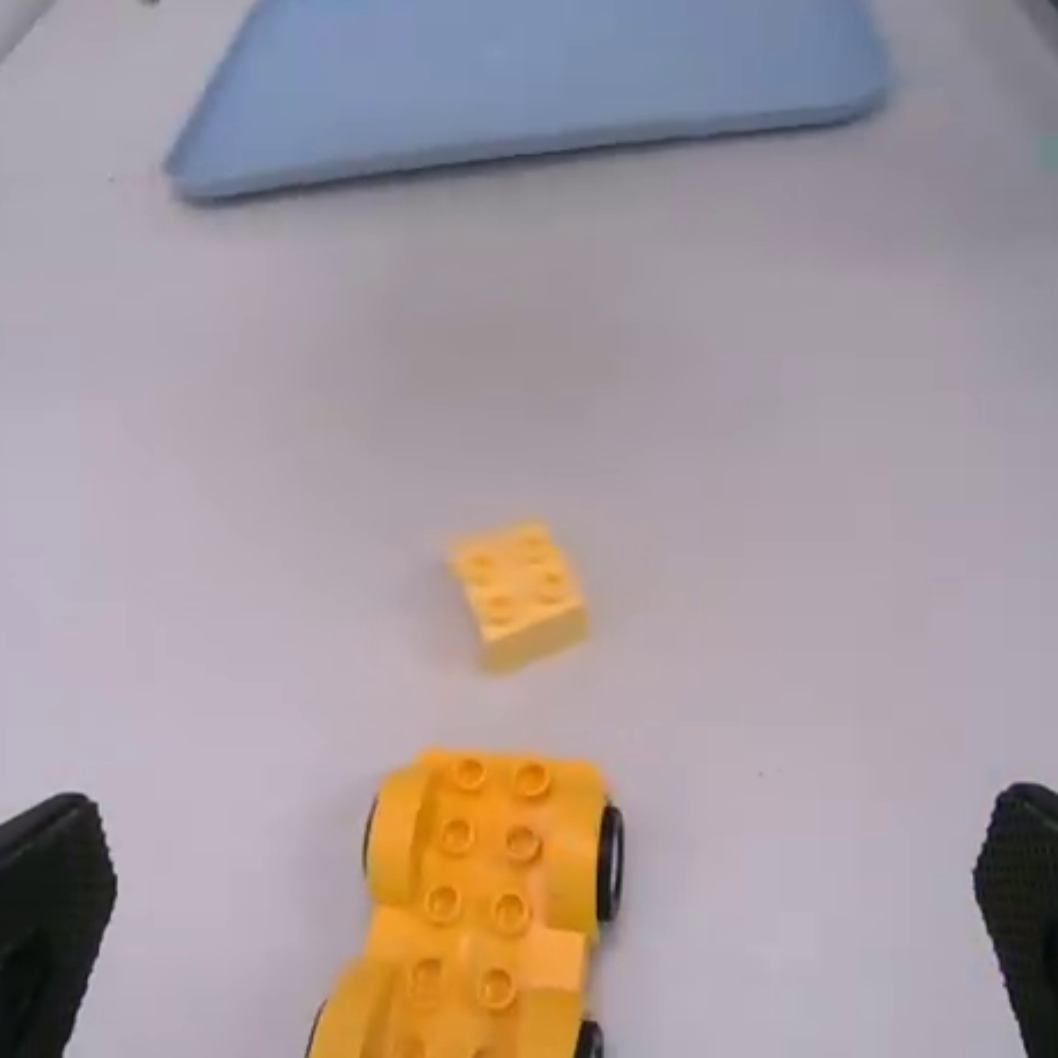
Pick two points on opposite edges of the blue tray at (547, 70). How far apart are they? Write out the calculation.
Actual size ≈ 38.6 cm
Opposite edges: (204, 93), (867, 10)
Apparent size = √((867 − 204)² + (93 − 10)²) = 668 px
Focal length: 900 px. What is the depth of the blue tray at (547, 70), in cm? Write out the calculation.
Depth = focal length × actual size / apparent size = 900 × 38.6 / 668 = 52.0 cm
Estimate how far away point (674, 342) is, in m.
0.356
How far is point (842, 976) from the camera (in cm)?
20.9
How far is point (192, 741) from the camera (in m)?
0.273
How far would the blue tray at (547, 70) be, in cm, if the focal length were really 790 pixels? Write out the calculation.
Depth = focal length × actual size / apparent size = 790 × 38.6 / 668 = 45.6 cm
